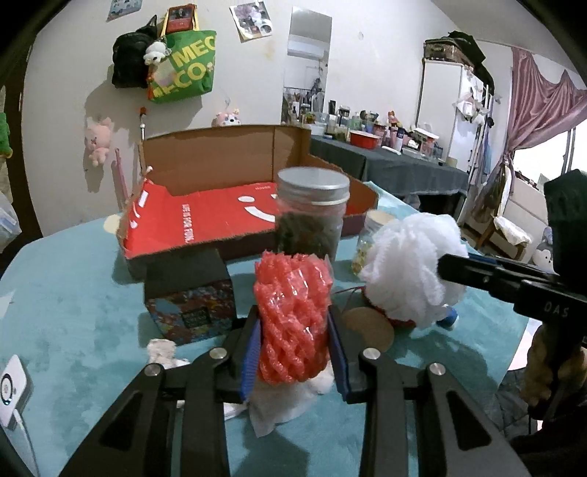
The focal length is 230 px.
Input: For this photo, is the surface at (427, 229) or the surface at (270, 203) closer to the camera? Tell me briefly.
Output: The surface at (427, 229).
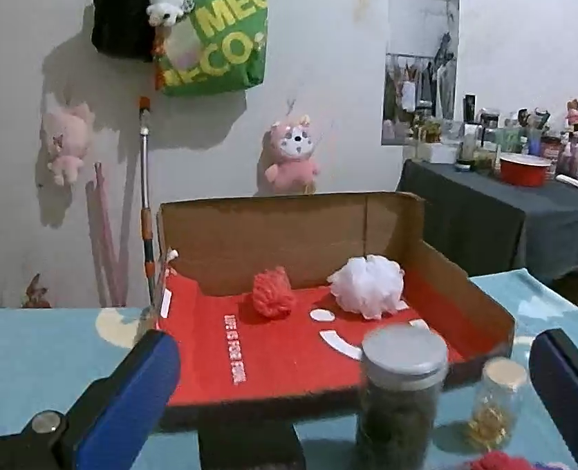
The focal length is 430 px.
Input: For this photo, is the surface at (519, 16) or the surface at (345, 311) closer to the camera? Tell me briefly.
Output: The surface at (345, 311).
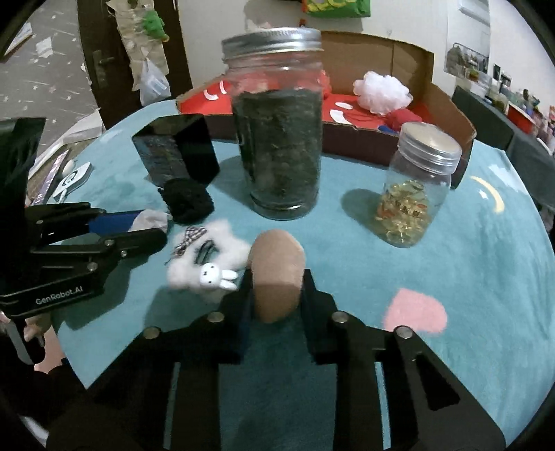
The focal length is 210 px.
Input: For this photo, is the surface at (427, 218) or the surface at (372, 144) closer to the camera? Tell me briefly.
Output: The surface at (427, 218).
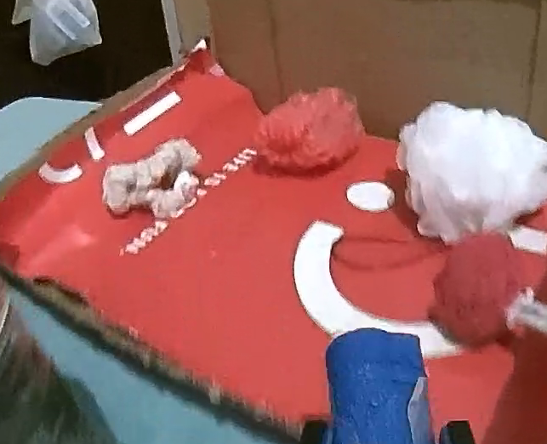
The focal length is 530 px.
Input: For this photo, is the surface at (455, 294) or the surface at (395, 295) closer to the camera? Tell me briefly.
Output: The surface at (455, 294).
